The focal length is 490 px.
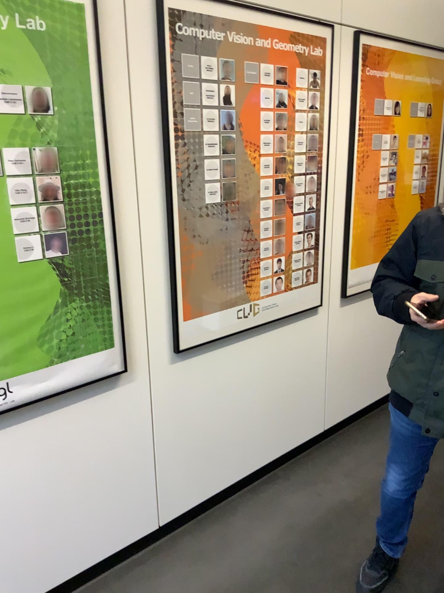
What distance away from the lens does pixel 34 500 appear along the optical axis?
1.70 meters

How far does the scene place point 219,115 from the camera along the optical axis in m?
1.87

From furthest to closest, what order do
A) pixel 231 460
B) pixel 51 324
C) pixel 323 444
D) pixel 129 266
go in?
1. pixel 323 444
2. pixel 231 460
3. pixel 129 266
4. pixel 51 324

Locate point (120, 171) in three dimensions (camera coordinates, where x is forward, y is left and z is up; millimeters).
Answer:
(1670, 342, 402)

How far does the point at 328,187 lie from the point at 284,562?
1684 mm

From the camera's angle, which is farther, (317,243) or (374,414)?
(374,414)

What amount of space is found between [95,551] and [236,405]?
0.83m

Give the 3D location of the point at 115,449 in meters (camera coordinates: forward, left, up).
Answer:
(1.88, 0.40, -0.61)

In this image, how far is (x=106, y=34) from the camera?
1546 mm

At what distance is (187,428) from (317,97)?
1570 mm

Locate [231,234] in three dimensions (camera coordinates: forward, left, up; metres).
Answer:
(2.02, -0.04, 0.23)

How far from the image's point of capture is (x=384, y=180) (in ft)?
8.72

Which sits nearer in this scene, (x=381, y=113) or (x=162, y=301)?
(x=162, y=301)

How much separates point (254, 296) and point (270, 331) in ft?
0.76

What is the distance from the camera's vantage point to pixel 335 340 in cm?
270

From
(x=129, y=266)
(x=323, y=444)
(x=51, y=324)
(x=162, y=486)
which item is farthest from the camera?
(x=323, y=444)

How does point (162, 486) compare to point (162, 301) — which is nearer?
point (162, 301)

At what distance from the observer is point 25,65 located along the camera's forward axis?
1382 millimetres

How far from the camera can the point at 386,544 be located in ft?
6.26

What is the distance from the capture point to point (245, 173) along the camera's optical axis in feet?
6.59

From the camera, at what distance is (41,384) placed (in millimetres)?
1600

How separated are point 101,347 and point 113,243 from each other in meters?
0.37

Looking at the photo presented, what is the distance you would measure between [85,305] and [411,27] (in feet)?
7.60
